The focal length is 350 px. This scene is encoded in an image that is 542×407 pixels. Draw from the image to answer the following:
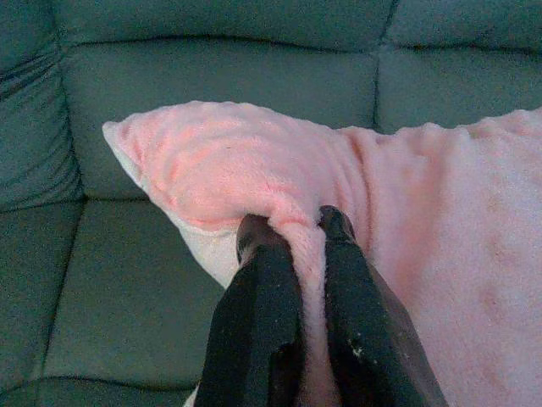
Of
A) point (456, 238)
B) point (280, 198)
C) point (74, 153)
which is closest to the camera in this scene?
point (280, 198)

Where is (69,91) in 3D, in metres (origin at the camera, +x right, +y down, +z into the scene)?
(-0.307, -0.168, 0.507)

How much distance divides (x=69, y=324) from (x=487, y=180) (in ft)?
1.512

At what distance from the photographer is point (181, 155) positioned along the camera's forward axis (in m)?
0.125

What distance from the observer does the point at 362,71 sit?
0.607 metres

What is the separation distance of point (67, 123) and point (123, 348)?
1.147ft

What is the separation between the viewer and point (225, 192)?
0.318 ft

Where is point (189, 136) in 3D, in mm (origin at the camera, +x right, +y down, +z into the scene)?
(-33, -26, 132)

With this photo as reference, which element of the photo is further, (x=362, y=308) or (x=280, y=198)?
(x=280, y=198)

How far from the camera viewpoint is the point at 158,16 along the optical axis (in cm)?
47.9

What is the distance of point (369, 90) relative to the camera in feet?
2.032

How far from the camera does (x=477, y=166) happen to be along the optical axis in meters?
0.138

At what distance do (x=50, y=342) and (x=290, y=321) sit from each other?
17.78 inches

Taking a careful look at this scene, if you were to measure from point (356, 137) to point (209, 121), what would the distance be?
0.206 feet

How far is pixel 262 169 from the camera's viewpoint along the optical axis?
94 mm

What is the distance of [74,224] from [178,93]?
0.850ft

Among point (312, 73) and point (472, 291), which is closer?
point (472, 291)

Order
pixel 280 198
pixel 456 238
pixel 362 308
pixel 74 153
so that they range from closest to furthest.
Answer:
pixel 362 308, pixel 280 198, pixel 456 238, pixel 74 153

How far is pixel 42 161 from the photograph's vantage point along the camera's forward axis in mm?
510

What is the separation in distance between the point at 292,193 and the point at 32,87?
55.8 centimetres

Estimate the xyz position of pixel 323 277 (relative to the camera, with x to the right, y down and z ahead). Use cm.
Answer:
(0.9, 1.4, 6.7)

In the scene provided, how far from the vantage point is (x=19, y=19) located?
45.0 cm

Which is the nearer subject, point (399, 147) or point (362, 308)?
point (362, 308)
